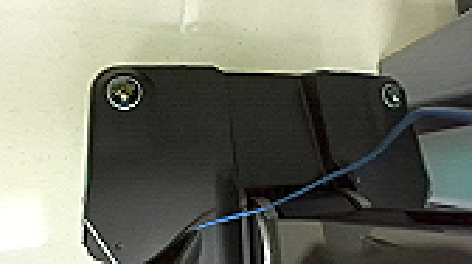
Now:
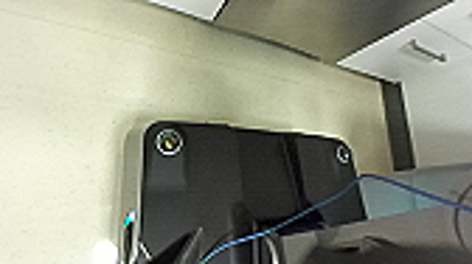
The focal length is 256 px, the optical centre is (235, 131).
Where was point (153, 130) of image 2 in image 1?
[103, 78]
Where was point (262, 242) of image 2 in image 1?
[254, 223]
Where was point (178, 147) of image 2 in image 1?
[138, 99]
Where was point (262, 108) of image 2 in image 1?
[283, 51]
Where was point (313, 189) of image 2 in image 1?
[342, 146]
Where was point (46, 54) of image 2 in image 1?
[14, 11]
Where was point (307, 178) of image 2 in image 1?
[333, 131]
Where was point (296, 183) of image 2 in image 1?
[317, 140]
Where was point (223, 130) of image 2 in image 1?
[203, 72]
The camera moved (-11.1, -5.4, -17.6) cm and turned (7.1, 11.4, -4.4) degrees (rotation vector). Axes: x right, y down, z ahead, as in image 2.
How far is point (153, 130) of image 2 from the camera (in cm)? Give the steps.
Match in image 1: (103, 78)
Lens distortion: small
Without the rotation = (103, 78) rotated by (-7.1, -11.4, 4.4) degrees = (38, 93)
Disparity in x = 38 - 153 = -115 px
Pixels from centre = 38 - 235 = -197 px
Depth = (focal length × move right - pixels from centre × move ahead) / disparity = (256 × (-11.1) - (-197) × (-17.6)) / (-115) = (-2841.6 - 3467.2) / (-115) = -6308.8 / (-115) = 54.9 cm
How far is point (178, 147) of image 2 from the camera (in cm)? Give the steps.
Match in image 1: (138, 99)
Lens distortion: small
Without the rotation = (138, 99) rotated by (-7.1, -11.4, 4.4) degrees = (77, 119)
Disparity in x = 77 - 178 = -101 px
Pixels from centre = 77 - 235 = -158 px
Depth = (focal length × move right - pixels from centre × move ahead) / disparity = (256 × (-11.1) - (-158) × (-17.6)) / (-101) = (-2841.6 - 2780.8) / (-101) = -5622.4 / (-101) = 55.7 cm
